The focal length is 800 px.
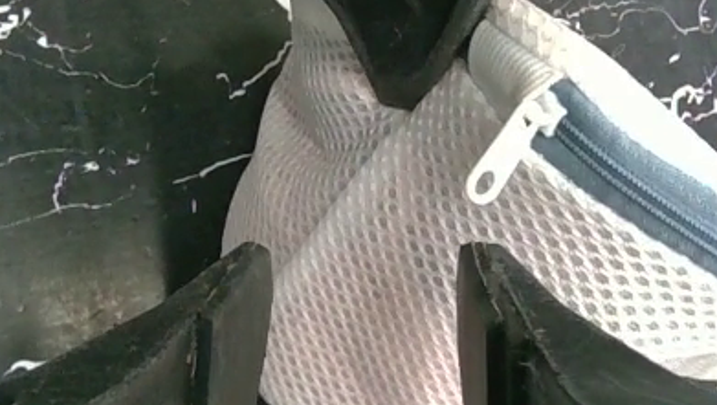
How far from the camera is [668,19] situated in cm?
42.1

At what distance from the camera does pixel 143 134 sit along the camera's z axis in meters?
0.276

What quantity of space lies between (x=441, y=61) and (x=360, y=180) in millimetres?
38

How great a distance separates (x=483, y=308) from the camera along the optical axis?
111mm

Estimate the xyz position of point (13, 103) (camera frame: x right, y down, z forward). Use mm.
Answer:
(-110, -32, 258)

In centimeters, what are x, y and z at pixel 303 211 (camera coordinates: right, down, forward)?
(-1.4, 0.2, 21.1)

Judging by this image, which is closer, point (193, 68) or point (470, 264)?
point (470, 264)

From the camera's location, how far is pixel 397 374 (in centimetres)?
19.2

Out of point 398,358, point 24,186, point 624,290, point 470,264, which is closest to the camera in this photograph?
point 470,264

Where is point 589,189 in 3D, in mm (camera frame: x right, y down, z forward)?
(45, -3, 151)

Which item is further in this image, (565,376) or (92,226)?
(92,226)

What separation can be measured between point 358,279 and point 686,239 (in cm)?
7.8

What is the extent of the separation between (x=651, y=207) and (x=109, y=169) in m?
0.183

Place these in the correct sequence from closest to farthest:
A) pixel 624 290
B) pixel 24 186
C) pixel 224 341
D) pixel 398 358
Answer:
pixel 224 341
pixel 624 290
pixel 398 358
pixel 24 186

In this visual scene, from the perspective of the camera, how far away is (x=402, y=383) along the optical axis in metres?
0.192

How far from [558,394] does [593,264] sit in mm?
91

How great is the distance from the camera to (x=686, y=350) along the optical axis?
166 millimetres

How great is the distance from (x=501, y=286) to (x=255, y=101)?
201 mm

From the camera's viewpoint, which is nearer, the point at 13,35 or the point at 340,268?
the point at 340,268

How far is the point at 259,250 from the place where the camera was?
0.141 metres

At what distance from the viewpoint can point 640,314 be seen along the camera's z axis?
0.162 m

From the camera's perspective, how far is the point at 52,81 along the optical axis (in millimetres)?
265

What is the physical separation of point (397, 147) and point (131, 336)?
99mm
